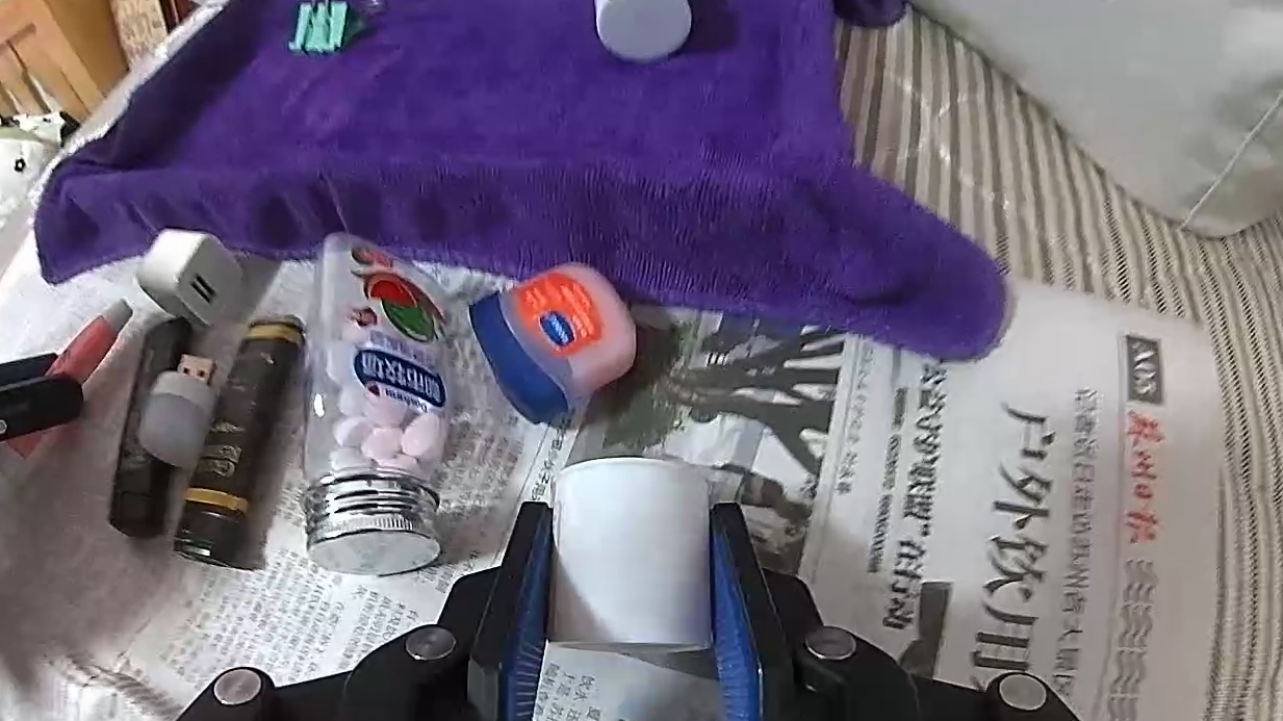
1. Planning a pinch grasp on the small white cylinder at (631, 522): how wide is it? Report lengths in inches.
1 in.
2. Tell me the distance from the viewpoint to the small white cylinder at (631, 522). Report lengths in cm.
10 cm.
